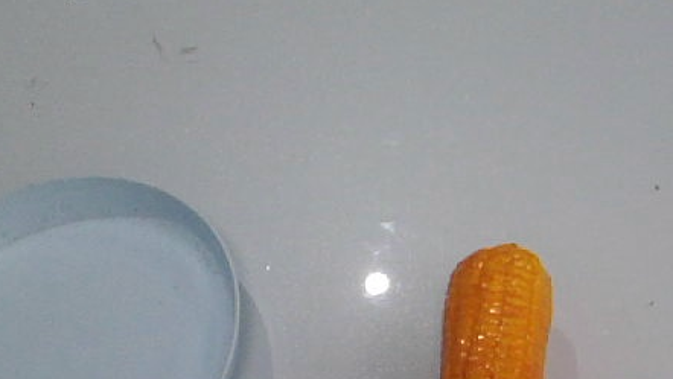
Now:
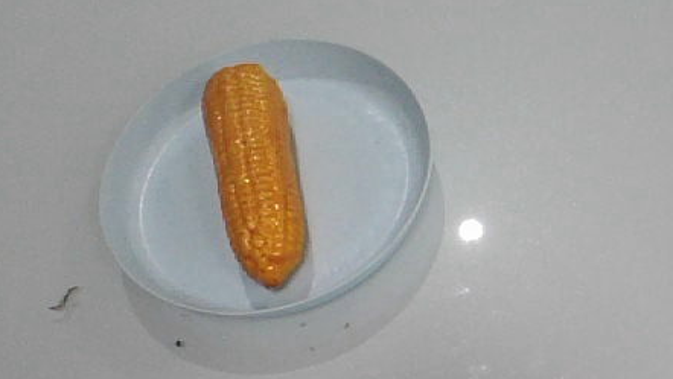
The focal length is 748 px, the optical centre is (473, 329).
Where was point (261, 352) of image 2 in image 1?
out of view
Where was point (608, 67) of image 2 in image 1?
[435, 155]
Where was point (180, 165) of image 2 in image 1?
out of view
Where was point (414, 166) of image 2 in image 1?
[224, 310]
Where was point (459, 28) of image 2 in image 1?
[259, 133]
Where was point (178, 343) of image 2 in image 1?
out of view
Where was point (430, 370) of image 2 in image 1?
out of view
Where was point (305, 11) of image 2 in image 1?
[74, 139]
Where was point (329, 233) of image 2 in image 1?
out of view
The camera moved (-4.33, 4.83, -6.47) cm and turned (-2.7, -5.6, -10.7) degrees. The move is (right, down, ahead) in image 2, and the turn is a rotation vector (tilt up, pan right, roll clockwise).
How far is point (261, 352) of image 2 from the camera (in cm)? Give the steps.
Match in image 1: out of view, so can't triangulate
Depth by eye ≈ 38.7 cm
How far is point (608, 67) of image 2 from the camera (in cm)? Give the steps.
Match in image 1: (435, 155)
Lens distortion: small
Without the rotation = (435, 155) rotated by (2.7, 5.6, 10.7) degrees = (545, 120)
Parallax in x = 545 − 608 = -63 px
Pixels from centre = 545 − 473 = 72 px
Depth = (focal length × move right − pixels from centre × move ahead) / parallax = (748 × (-4.33) − 72 × (-6.47)) / (-63) = (-3238.84 − (-465.84)) / (-63) = -2773 / (-63) = 44.0 cm
